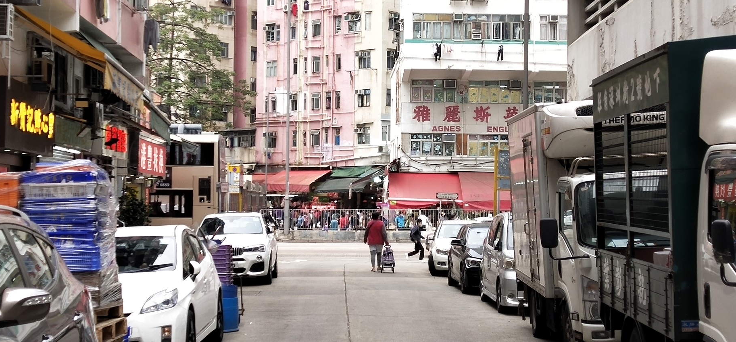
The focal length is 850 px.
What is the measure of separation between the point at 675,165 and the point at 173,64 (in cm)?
3543

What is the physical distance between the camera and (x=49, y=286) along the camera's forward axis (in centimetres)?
497

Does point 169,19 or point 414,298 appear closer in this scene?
point 414,298

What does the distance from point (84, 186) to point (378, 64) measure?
46.3 meters

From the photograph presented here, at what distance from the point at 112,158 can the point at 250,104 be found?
925 inches

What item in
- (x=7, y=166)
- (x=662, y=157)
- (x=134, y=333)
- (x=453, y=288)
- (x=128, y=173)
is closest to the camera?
(x=662, y=157)

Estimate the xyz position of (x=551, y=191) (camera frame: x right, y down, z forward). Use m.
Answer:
(2.23, 0.24, 10.22)

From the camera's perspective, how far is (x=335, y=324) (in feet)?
40.1

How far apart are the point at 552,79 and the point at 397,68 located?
8.32m

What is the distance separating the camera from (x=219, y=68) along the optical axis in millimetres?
56858

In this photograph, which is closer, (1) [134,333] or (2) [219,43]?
(1) [134,333]

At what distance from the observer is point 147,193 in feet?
93.6

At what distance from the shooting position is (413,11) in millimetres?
38972

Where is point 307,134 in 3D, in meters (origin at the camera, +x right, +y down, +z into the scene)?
(-4.01, -2.43, 56.05)

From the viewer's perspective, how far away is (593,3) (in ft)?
60.6

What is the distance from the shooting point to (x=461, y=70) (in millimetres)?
39157

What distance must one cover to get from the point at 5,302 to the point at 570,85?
17365 mm

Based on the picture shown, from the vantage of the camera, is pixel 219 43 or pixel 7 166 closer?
pixel 7 166

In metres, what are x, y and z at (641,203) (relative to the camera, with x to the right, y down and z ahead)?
(2.14, 0.25, 6.61)

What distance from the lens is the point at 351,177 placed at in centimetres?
4908

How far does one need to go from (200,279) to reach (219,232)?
33.1ft

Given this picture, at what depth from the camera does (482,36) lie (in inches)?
1541

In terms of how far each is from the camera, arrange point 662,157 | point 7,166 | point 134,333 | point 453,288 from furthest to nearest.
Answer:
1. point 453,288
2. point 7,166
3. point 134,333
4. point 662,157
